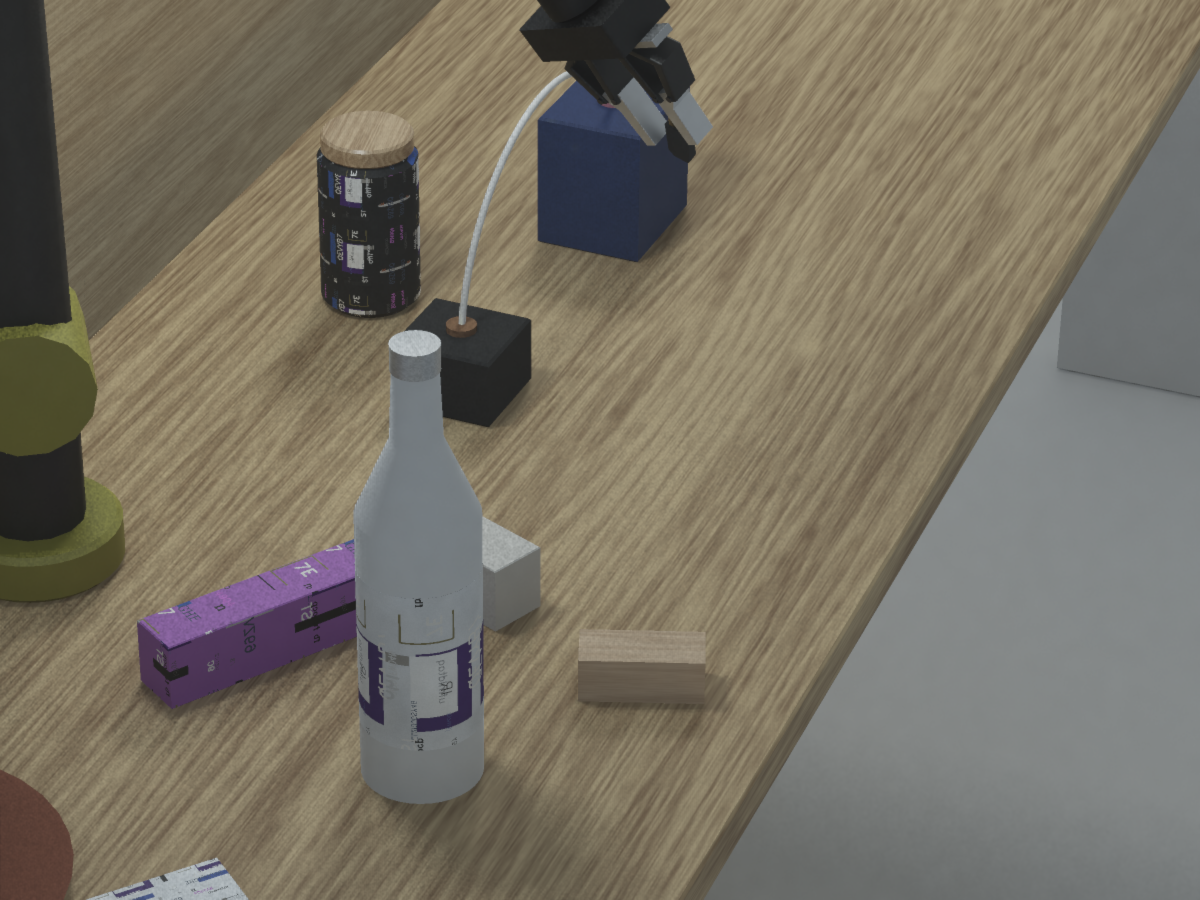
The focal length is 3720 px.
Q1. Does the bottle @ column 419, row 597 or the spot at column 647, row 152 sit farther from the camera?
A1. the spot at column 647, row 152

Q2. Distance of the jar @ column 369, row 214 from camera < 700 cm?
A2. yep

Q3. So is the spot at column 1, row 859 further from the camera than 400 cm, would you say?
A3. nope

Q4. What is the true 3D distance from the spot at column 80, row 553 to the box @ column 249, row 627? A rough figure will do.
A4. approximately 15 cm

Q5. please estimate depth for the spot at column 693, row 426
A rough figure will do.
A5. approximately 264 cm

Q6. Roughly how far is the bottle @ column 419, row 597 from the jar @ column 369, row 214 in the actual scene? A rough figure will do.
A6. approximately 60 cm

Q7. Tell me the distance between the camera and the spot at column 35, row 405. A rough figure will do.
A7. approximately 237 cm

